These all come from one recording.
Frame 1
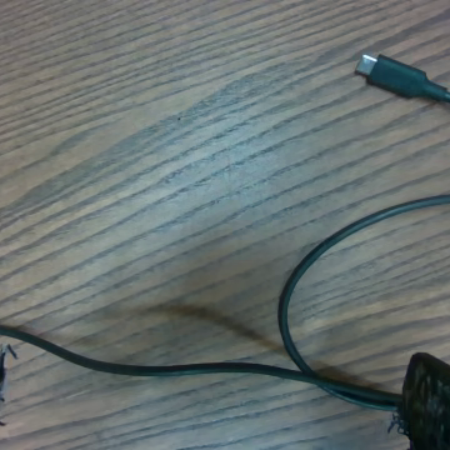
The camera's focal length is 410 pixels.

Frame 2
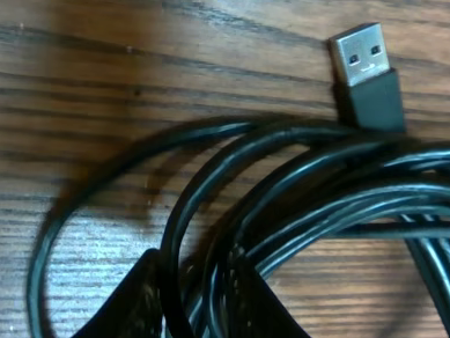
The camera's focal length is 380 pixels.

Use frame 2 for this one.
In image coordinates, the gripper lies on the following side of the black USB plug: left.
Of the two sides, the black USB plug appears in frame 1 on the right.
